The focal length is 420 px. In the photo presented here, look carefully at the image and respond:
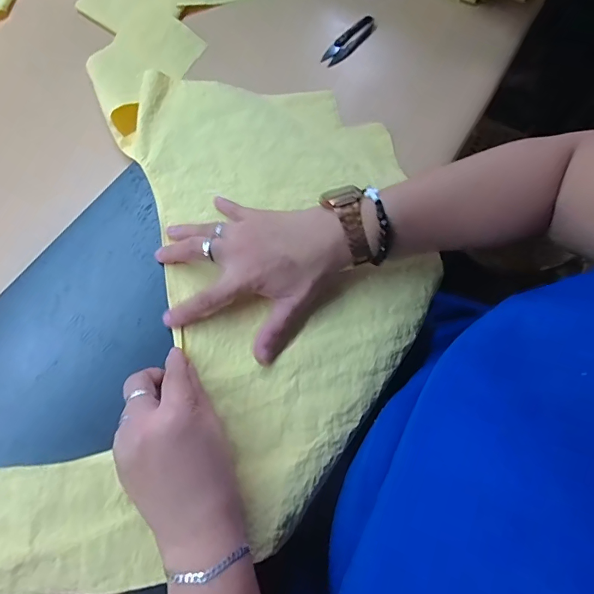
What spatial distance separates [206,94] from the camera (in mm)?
449

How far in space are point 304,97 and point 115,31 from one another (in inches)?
9.23

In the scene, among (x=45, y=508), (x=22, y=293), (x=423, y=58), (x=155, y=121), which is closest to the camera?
(x=45, y=508)

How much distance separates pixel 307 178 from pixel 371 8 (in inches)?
12.71

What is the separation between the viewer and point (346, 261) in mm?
350

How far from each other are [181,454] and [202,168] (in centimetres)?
27.0

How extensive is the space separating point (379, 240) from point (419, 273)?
3.02 inches

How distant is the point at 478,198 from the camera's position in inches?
13.72

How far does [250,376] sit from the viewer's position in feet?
1.157

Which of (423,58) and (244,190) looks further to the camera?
(423,58)

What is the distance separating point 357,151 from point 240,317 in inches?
8.95

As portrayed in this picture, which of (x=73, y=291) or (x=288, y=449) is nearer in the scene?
(x=288, y=449)

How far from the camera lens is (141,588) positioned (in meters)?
0.300

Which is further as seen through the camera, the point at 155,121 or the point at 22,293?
the point at 155,121

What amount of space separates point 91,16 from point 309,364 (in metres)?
0.481

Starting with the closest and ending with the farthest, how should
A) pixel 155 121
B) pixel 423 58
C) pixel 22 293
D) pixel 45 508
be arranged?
pixel 45 508, pixel 22 293, pixel 155 121, pixel 423 58

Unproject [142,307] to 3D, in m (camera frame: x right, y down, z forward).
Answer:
(-0.135, 0.009, 0.370)

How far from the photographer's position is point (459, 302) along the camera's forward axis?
50.7 cm

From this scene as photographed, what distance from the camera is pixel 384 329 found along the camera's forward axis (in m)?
0.379

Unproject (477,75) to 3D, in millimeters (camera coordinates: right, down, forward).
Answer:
(273, -337, 623)

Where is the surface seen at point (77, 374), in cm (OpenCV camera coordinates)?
(-17.7, 6.2, 34.5)

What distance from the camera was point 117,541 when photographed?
1.007ft

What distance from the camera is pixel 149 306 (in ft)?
1.216
